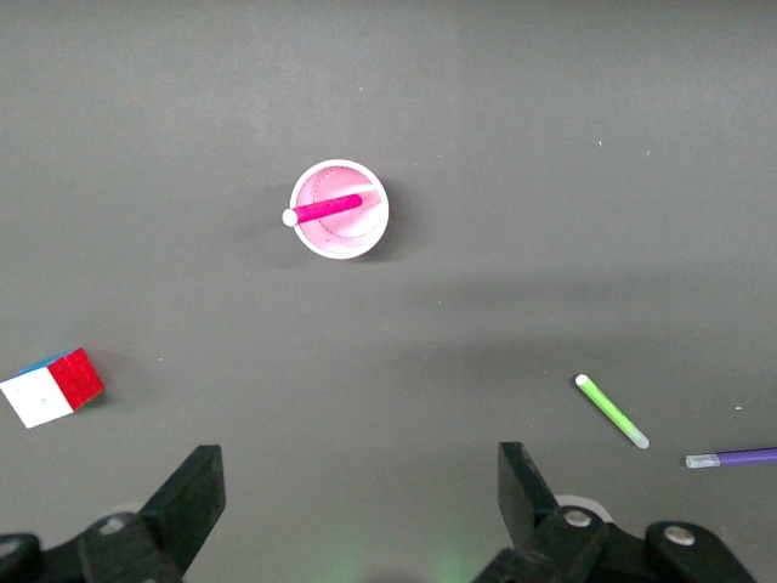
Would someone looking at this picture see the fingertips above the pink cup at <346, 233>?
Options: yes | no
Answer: no
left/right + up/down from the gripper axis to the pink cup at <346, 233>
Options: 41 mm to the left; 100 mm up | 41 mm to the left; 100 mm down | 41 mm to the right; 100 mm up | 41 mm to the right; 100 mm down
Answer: 41 mm to the left; 100 mm up
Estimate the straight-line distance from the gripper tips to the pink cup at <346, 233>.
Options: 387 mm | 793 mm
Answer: 387 mm
